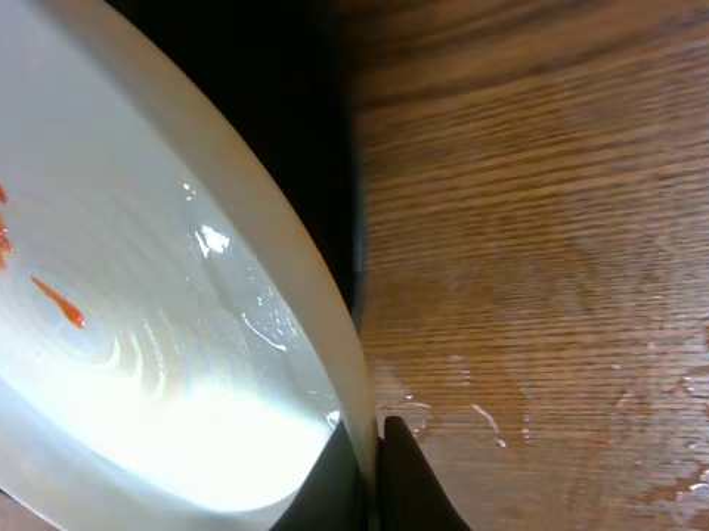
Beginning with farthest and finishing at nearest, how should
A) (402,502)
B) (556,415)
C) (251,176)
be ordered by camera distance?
(556,415)
(251,176)
(402,502)

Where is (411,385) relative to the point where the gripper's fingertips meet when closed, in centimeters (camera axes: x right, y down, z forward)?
(1.5, 0.4, 6.0)

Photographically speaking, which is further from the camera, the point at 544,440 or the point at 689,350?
the point at 544,440

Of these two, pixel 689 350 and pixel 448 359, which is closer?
pixel 689 350

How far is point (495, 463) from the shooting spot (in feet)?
0.515

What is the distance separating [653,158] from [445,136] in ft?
0.152

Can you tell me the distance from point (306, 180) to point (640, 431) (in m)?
0.118

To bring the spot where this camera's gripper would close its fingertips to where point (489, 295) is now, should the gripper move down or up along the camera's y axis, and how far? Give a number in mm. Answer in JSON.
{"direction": "up", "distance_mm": 26}

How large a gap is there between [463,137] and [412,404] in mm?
89

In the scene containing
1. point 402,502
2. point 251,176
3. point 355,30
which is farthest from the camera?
point 355,30

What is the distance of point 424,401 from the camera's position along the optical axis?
15.6cm

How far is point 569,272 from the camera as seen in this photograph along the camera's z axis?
0.120 metres

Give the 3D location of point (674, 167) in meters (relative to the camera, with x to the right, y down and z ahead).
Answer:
(0.070, -0.021, 0.101)

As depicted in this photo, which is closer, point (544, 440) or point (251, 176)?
point (251, 176)

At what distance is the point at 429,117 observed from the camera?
4.56 inches

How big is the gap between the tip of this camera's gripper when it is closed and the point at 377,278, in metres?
0.056

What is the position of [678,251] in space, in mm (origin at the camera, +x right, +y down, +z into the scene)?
(75, -3, 108)

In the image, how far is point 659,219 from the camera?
0.349 ft

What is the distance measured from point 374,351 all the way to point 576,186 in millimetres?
78

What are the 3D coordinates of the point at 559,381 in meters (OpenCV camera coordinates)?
(0.058, 0.033, 0.134)

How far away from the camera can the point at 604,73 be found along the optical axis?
98 mm

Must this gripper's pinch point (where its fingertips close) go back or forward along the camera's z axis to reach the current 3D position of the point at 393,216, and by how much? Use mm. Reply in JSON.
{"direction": "forward", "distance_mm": 36}

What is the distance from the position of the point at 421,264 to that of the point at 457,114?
4.2 centimetres

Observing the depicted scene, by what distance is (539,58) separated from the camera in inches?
4.00

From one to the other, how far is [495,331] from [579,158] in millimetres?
53

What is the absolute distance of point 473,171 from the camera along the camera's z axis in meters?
0.118

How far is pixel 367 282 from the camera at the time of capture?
0.144 metres
